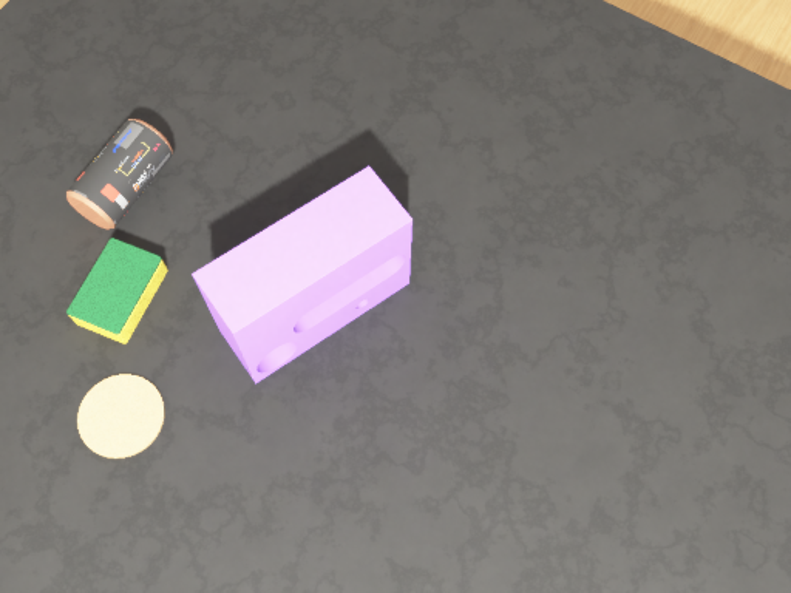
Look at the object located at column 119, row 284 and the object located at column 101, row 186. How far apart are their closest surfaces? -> ~19 mm
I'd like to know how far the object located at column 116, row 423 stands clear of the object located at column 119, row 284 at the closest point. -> ~37 mm
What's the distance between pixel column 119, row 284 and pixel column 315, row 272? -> ~263 mm
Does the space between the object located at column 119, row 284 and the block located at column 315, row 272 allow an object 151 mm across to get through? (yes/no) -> no
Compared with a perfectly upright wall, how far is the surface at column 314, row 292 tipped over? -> ~1 degree
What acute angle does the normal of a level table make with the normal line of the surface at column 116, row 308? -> ~0 degrees
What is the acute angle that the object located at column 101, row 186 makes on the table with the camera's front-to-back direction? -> ~30 degrees
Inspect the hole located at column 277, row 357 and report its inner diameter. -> ~52 mm
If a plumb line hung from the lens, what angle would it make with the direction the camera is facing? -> ~23 degrees
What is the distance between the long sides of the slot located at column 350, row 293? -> ~44 mm
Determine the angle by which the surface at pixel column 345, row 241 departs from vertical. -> ~90 degrees
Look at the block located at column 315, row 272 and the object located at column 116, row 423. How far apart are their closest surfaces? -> ~92 mm
